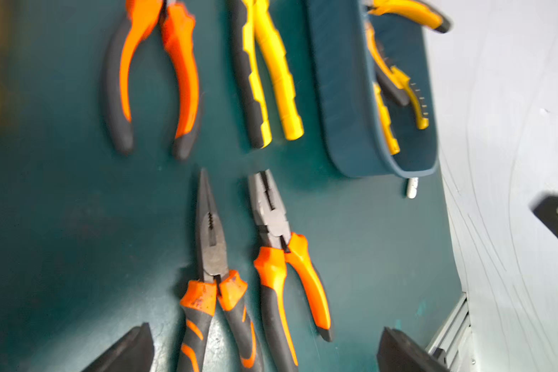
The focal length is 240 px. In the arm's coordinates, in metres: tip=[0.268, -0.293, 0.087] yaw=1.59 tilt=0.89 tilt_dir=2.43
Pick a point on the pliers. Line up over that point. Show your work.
Pliers: pixel (219, 281)
Spot straight below the gripper: (199, 310)
Gap right in the picture: about 0.015 m
Gap up in the picture: about 0.013 m
Picture right, in the arm's axes = (cos(yaw), sin(yaw)) = (cos(1.59), sin(1.59)) = (-0.019, 1.000)
Picture up, in the arm's axes = (-sin(yaw), cos(yaw)) = (-1.000, -0.019)
Move = gap right * picture right + gap up * picture up = 0.015 * (-0.019, 1.000) + 0.013 * (-1.000, -0.019) = (-0.013, 0.015) m
Goal = tip + move = (0.268, -0.293) + (-0.013, 0.015) = (0.255, -0.278) m
Length of the move = sqrt((-0.013)^2 + 0.015^2) = 0.01985 m
Already lined up (within 0.02 m)? 0.01985 < 0.02, so yes
